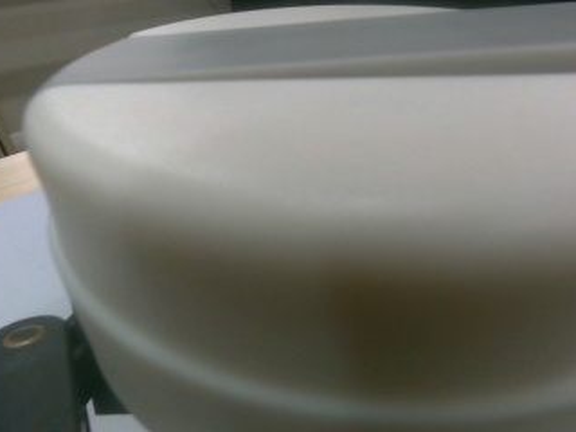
<question>distance from camera to the point at (x=42, y=231), in inches? Leave out the unit.</question>
<answer>8.7</answer>
<question>For this image, determine the depth of the point at (x=0, y=220). [inches] Leave out the unit.</question>
<answer>9.0</answer>
<question>The point at (x=71, y=38): less than 61 inches from camera?</question>
<answer>yep</answer>
<question>Camera distance of the point at (x=89, y=18), in inches? Leave out the unit.</question>
<answer>46.8</answer>
<question>At what distance from the camera does the point at (x=22, y=71) appear, in inches? Leave out the unit.</question>
<answer>45.0</answer>
<question>What's the camera depth reading for the point at (x=74, y=31), in inches? Leave out the unit.</question>
<answer>46.4</answer>
<question>The point at (x=74, y=31) and the point at (x=107, y=22): distance, in inches? Leave out the unit.</question>
<answer>4.0</answer>
<question>Let me know the depth of the point at (x=107, y=22). [inches] Leave out the unit.</question>
<answer>48.3</answer>
